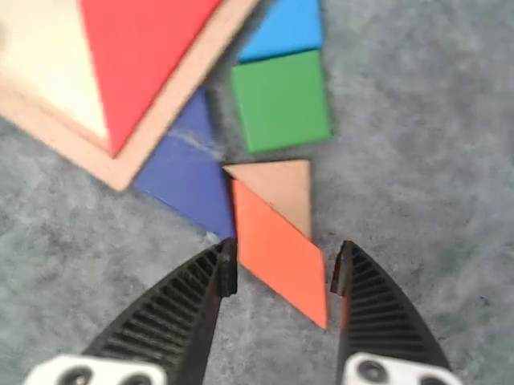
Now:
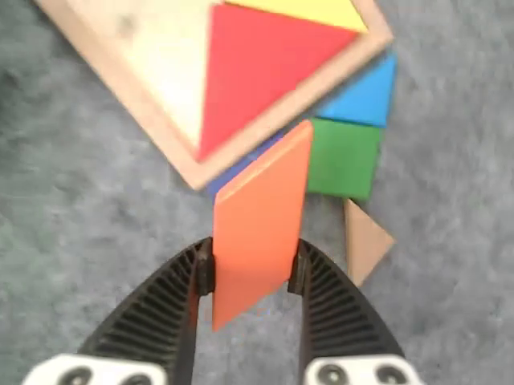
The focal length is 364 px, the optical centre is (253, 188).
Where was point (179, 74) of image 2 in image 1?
[60, 65]
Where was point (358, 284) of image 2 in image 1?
[353, 238]
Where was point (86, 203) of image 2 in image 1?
[13, 244]
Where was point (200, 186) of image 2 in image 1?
[126, 185]
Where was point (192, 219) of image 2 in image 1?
[137, 224]
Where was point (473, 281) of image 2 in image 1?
[497, 191]
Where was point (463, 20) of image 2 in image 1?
out of view
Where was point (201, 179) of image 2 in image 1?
[124, 176]
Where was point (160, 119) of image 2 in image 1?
[55, 124]
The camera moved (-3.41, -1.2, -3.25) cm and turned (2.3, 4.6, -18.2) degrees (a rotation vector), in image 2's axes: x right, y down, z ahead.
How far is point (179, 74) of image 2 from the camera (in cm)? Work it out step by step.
Same point in image 1: (60, 65)
Lens distortion: small
With the camera's turn undone = (60, 65) rotated by (-2.3, -4.6, 18.2) degrees = (73, 16)
Shift in x = 73 − 179 = -106 px
Pixels from centre = 73 − 253 = -180 px
Depth = (focal length × move right − pixels from centre × move ahead) / shift = (364 × (-3.41) − (-180) × (-3.25)) / (-106) = (-1241.24 − 585) / (-106) = -1826.24 / (-106) = 17.2 cm
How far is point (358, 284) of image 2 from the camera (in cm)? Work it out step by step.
Same point in image 1: (353, 238)
Lens distortion: small
With the camera's turn undone = (353, 238) rotated by (-2.3, -4.6, 18.2) degrees = (301, 276)
Shift in x = 301 − 358 = -57 px
Pixels from centre = 301 − 253 = 48 px
Depth = (focal length × move right − pixels from centre × move ahead) / shift = (364 × (-3.41) − 48 × (-3.25)) / (-57) = (-1241.24 − (-156)) / (-57) = -1085.24 / (-57) = 19.0 cm
